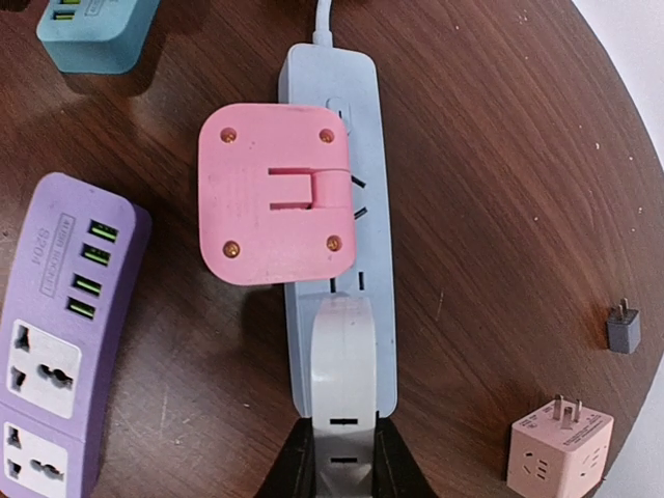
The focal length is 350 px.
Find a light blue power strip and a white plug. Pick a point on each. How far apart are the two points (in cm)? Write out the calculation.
Light blue power strip: at (342, 93), depth: about 15.1 cm
White plug: at (342, 384), depth: about 8.3 cm
Offset in the image plane: about 10.4 cm
Depth offset = 15.1 - 8.3 = 6.8 cm
Distance = sqrt(offset in the image plane^2 + depth offset^2) = sqrt(10.4^2 + 6.8^2) = 12.4 cm
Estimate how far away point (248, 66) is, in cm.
16.2
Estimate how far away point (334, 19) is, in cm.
17.9
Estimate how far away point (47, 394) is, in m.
0.100
